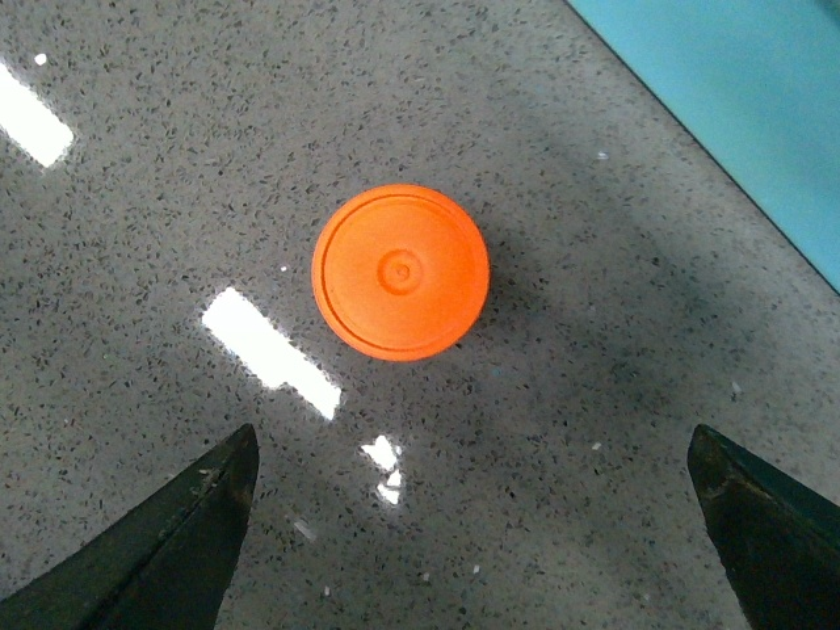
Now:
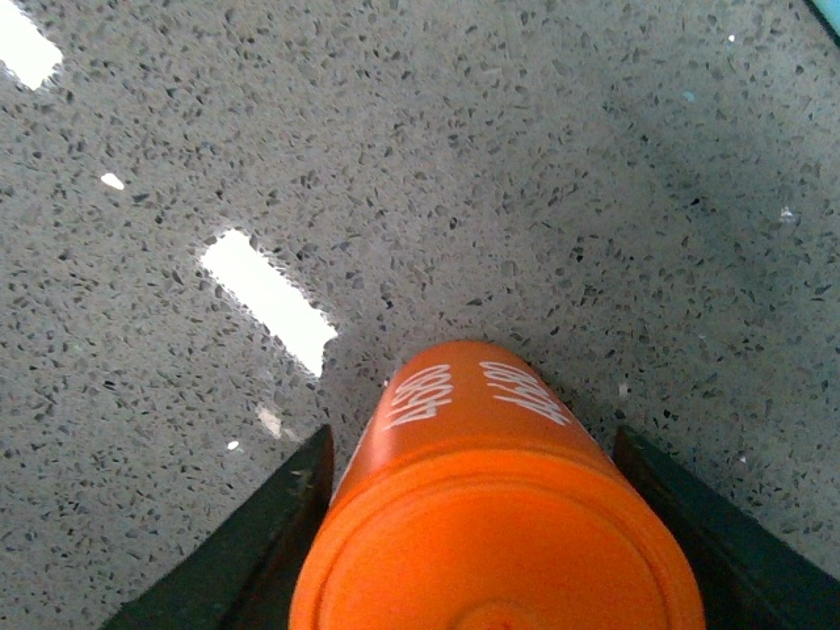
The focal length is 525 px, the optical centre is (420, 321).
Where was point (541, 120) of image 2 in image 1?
[452, 105]
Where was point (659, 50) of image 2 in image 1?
[517, 64]
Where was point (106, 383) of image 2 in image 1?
[182, 277]
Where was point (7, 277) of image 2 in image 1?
[122, 212]
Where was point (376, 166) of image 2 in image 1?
[353, 135]
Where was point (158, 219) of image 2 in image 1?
[219, 172]
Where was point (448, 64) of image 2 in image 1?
[394, 76]
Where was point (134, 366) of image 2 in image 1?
[201, 265]
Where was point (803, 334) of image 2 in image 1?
[620, 225]
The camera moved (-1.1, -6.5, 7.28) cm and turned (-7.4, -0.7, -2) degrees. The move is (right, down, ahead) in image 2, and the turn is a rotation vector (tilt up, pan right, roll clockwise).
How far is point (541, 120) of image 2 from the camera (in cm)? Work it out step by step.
Same point in image 1: (452, 105)
Lens distortion: small
Corrected for the turn = (452, 105) rotated by (7.4, 0.7, 2) degrees = (470, 22)
Parallax in y = 22 - 120 = -98 px
Pixels from centre = 22 - 321 = -299 px
Depth = (focal length * move down - pixels from centre * move ahead) / parallax = (525 * (-6.5) - (-299) * 7.28) / (-98) = (-3412.5 - (-2176.72)) / (-98) = -1235.78 / (-98) = 12.6 cm
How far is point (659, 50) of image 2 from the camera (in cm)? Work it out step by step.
Same point in image 1: (517, 64)
Lens distortion: small
Corrected for the turn = (517, 64) rotated by (7.4, 0.7, 2) degrees = (542, -23)
Parallax in x = 542 - 659 = -117 px
Pixels from centre = 542 - 420 = 122 px
Depth = (focal length * move right - pixels from centre * move ahead) / parallax = (525 * (-1.1) - 122 * 7.28) / (-117) = (-577.5 - 888.16) / (-117) = -1465.66 / (-117) = 12.5 cm
